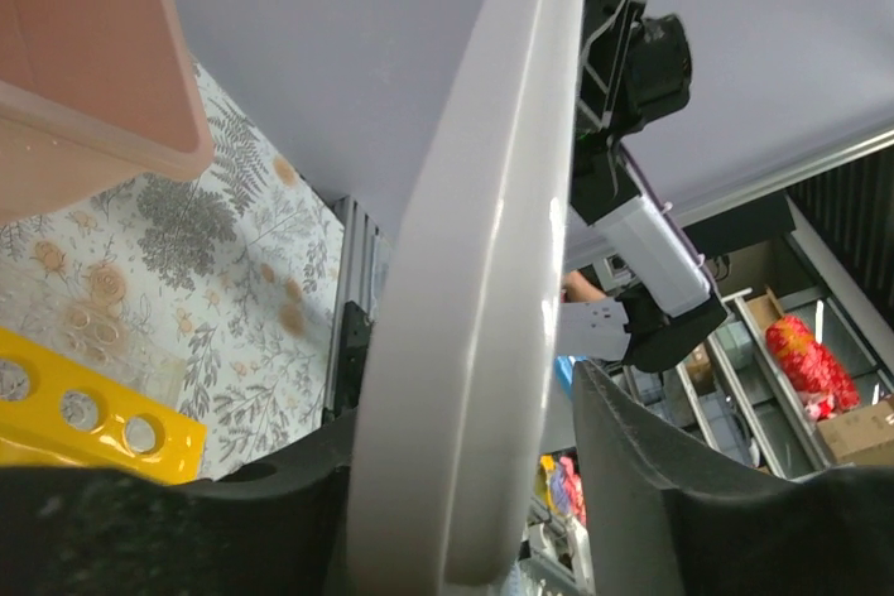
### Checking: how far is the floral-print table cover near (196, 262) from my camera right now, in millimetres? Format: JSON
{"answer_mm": 488}

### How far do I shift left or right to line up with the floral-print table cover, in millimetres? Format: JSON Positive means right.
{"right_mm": -285}

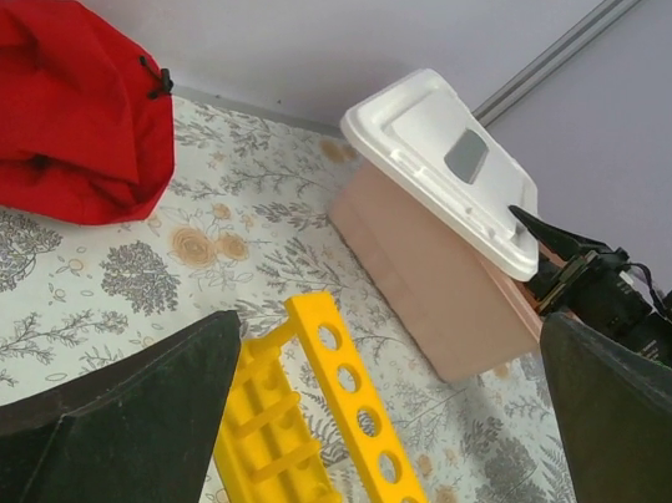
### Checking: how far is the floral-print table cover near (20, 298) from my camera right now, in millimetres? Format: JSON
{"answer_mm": 328}

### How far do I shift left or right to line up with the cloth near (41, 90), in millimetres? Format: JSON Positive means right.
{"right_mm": -238}

